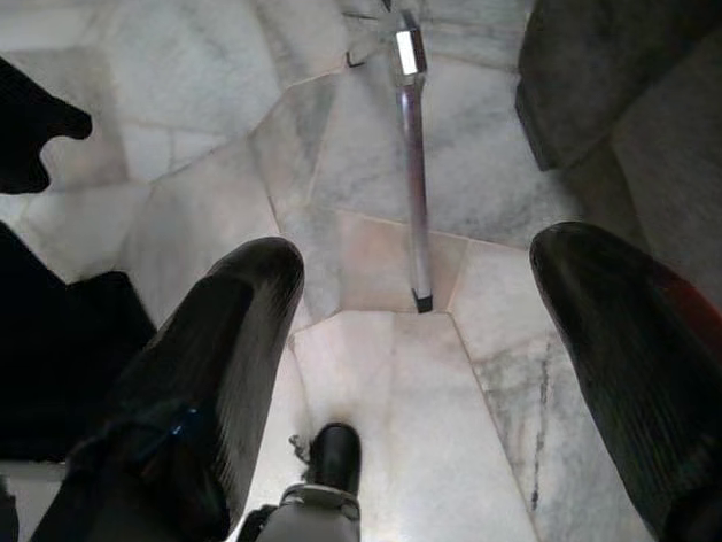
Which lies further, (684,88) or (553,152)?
(553,152)

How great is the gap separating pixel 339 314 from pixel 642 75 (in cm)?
45.8

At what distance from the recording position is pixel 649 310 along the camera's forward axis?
0.065 m

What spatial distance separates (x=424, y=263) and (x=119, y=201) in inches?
19.23

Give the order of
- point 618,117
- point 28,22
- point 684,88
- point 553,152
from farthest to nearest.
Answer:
1. point 28,22
2. point 553,152
3. point 618,117
4. point 684,88

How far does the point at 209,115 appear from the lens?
2.407 ft

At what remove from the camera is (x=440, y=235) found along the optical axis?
0.692m

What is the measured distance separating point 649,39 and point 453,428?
20.05 inches

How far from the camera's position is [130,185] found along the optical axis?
0.726 m

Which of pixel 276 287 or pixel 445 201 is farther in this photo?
pixel 445 201

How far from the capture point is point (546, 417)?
0.655 meters

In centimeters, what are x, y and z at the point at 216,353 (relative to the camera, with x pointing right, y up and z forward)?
(-1.9, -1.1, 6.0)

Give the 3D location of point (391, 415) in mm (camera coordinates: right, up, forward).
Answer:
(45, -204, 659)

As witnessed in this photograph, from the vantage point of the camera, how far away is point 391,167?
2.321ft

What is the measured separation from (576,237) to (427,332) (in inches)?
23.45

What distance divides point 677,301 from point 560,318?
0.028m

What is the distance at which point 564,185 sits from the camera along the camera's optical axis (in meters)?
0.699

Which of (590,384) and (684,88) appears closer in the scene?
(590,384)

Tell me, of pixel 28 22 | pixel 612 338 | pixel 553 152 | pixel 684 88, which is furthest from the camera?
pixel 28 22

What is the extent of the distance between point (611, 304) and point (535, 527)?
27.28 inches

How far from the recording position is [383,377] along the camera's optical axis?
66.6cm

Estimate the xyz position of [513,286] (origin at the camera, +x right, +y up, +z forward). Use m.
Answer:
(0.225, -0.023, 0.680)

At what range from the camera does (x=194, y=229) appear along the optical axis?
0.706 metres
